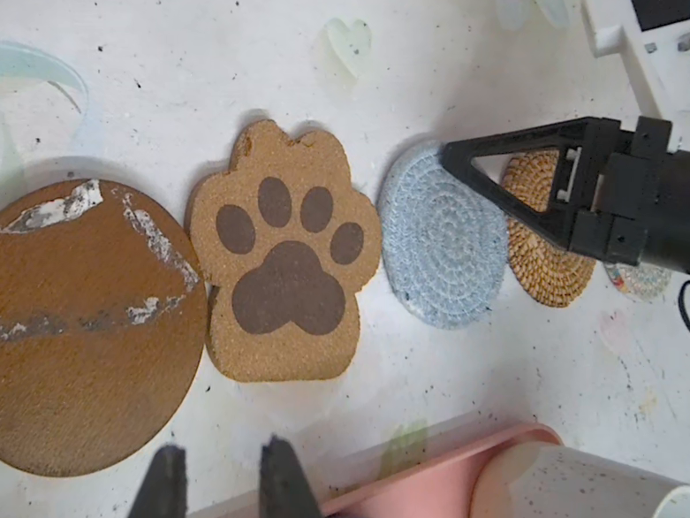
Along the viewing direction, how far away is the spot at (459, 185)?
=> 39.3 centimetres
What depth does the camera see the spot at (293, 408) at?
=> 31.8 centimetres
At what distance from the camera does the spot at (68, 55) appear?
=> 23.6 centimetres
farther from camera: the spot at (388, 128) or the spot at (159, 177)?
=> the spot at (388, 128)
Is the spot at (393, 500) more than 16 centimetres from where the picture was taken?
=> yes
Find the depth of the spot at (331, 439).
=> 33.4 centimetres
Can you measure the spot at (68, 55) to the spot at (388, 128)?
=> 19.3 centimetres
